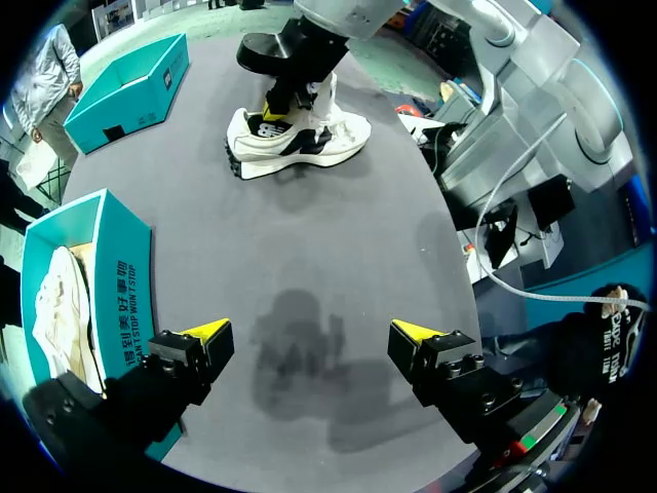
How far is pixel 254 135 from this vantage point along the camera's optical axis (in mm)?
302

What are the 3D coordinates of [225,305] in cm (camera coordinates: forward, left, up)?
(29.3, 14.3, -8.9)

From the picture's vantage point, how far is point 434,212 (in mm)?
432

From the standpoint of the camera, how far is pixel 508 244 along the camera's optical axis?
62.6 cm

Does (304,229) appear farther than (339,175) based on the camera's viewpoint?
No

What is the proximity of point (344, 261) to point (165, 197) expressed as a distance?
344 millimetres

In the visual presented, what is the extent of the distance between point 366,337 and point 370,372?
0.203 ft

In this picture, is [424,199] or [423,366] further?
[424,199]

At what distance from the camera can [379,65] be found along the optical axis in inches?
82.30

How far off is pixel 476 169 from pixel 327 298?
2.311 feet

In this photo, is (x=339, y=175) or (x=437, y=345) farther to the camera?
(x=339, y=175)

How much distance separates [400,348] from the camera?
9.2 cm

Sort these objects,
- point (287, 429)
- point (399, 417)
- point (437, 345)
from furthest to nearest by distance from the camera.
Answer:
1. point (399, 417)
2. point (287, 429)
3. point (437, 345)

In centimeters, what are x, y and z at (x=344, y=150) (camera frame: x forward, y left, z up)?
(38.2, -4.3, 18.0)

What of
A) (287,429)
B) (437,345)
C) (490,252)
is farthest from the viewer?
(490,252)

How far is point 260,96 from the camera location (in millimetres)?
436

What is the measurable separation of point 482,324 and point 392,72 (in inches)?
119.89

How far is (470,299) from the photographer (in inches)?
15.29

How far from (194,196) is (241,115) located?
164 millimetres

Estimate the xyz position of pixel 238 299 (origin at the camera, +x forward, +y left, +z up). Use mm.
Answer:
(300, 123, -79)

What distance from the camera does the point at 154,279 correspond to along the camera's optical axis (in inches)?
10.81

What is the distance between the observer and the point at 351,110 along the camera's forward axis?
1.571ft

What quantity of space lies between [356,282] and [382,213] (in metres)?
0.14
